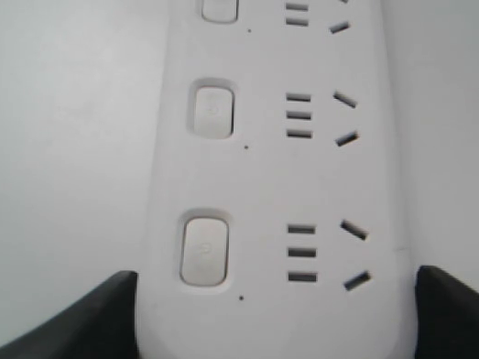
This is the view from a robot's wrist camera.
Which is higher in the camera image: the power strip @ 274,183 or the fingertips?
the power strip @ 274,183
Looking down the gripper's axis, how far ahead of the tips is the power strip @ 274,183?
~0.012 m
